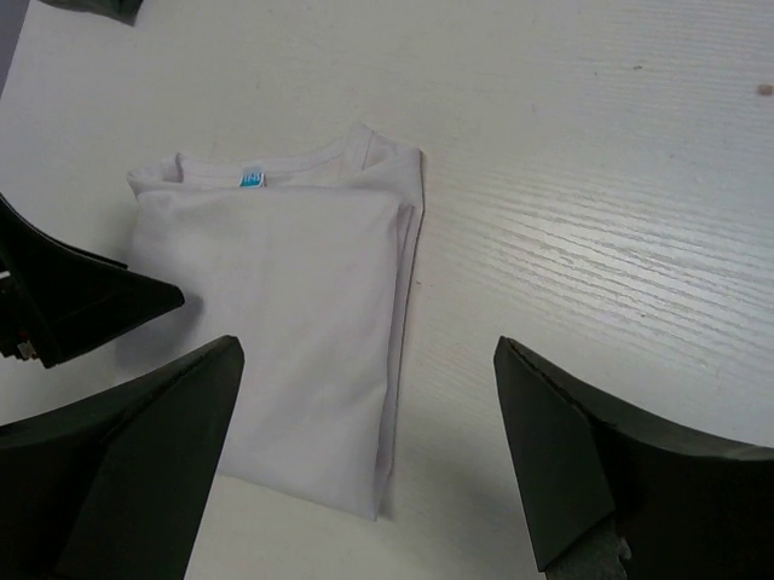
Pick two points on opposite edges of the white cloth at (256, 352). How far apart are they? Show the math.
True size: about 22.2 cm
Endpoints: (241, 478), (279, 160)
Size in the image = sqrt((279 - 241)^2 + (478 - 160)^2) = 320 px
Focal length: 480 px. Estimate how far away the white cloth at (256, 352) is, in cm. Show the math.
Depth = focal length * true size / size in the image = 480 * 22.2 / 320 = 33.3 cm
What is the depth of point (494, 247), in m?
0.26
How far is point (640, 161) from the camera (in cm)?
23.2
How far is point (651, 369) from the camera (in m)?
0.22
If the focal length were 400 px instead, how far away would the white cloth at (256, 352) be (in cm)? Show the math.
Depth = focal length * true size / size in the image = 400 * 22.2 / 320 = 27.8 cm
